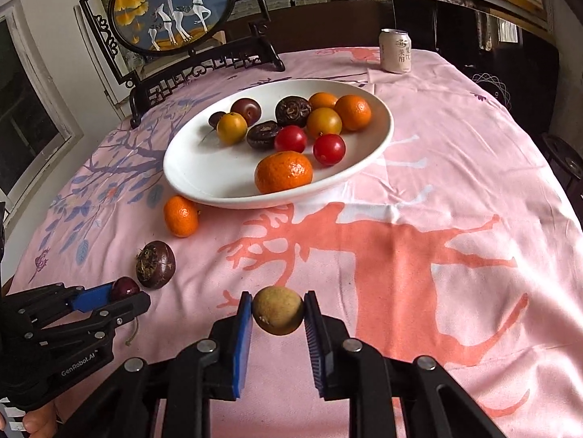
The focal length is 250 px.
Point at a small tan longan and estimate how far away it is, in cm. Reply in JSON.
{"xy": [278, 310], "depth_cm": 10.8}
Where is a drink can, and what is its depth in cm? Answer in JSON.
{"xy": [395, 50], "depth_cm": 32.7}
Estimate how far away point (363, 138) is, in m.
0.231
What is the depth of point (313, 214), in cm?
20.2
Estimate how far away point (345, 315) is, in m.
0.147
